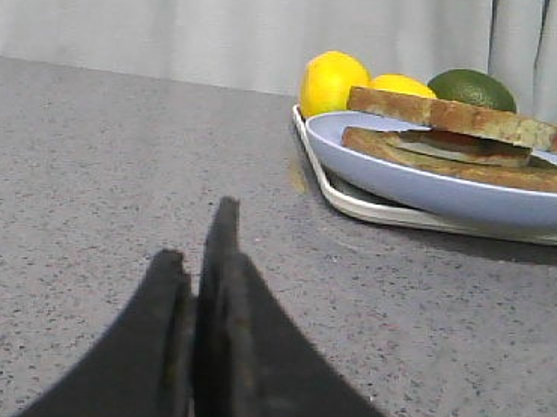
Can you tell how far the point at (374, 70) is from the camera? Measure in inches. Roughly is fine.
approximately 31 inches
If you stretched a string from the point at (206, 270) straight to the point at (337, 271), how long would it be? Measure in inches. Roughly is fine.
approximately 11 inches
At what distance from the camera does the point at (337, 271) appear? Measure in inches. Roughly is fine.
approximately 16 inches
